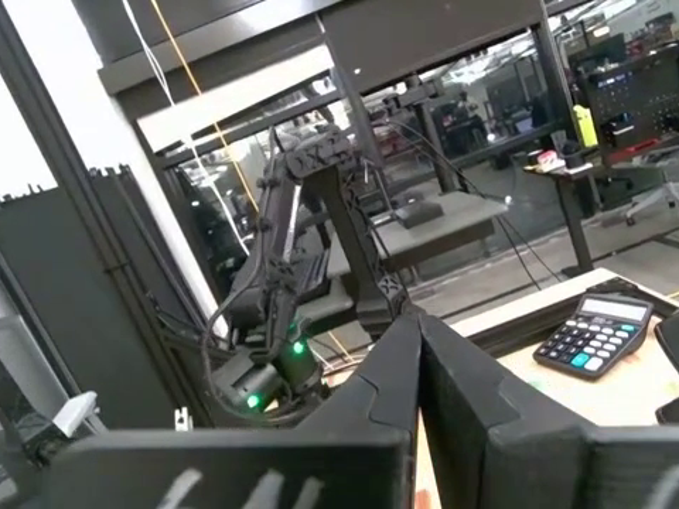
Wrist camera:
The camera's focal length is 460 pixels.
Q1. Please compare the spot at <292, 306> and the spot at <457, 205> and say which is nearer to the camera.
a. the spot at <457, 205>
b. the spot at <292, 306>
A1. b

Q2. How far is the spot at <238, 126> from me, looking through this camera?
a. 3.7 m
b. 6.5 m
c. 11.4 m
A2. a

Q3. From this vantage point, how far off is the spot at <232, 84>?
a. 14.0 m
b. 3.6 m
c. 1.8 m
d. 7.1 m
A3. b

